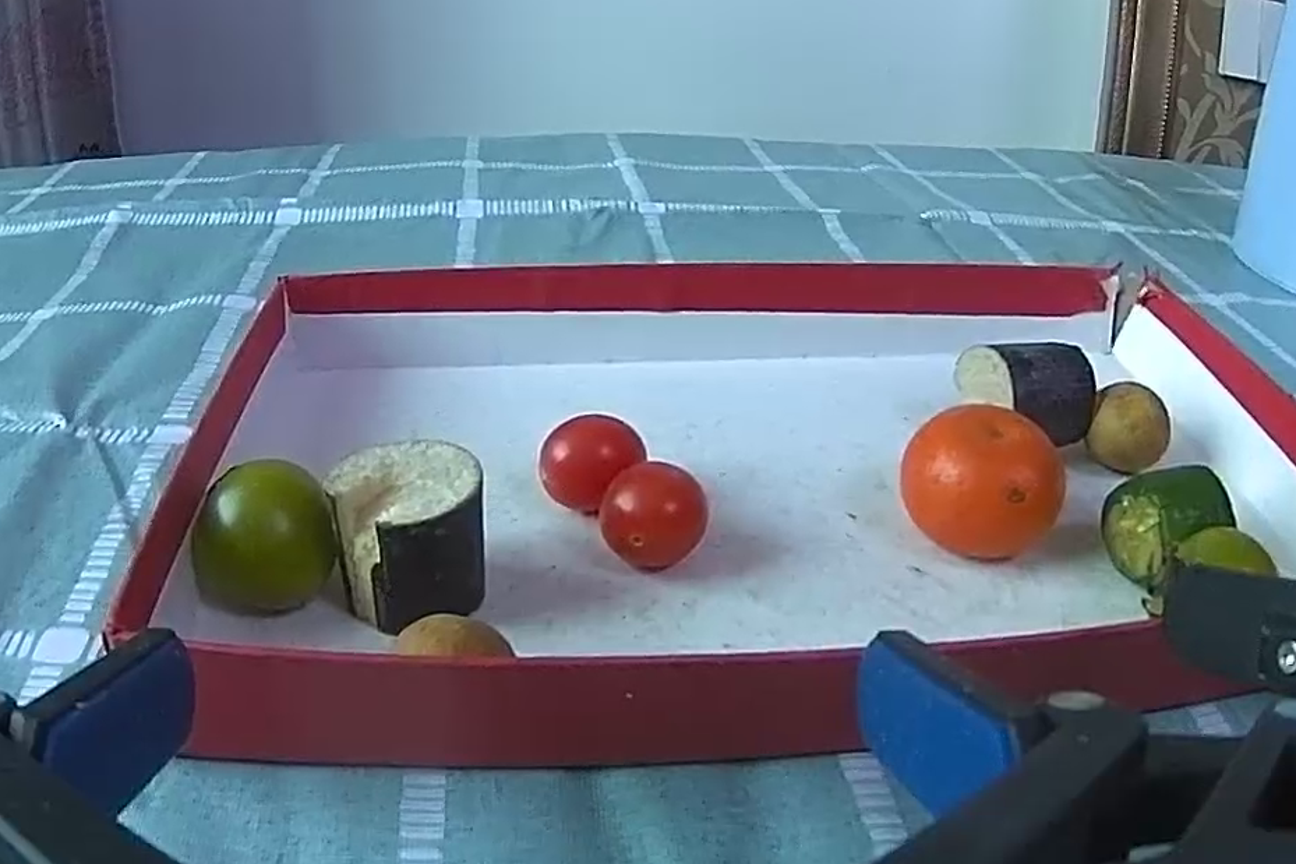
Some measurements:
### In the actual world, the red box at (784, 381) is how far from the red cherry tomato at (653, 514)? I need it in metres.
0.119 m

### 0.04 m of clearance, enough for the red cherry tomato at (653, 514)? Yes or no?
yes

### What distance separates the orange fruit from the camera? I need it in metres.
0.249 m

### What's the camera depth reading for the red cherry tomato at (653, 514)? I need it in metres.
0.250 m

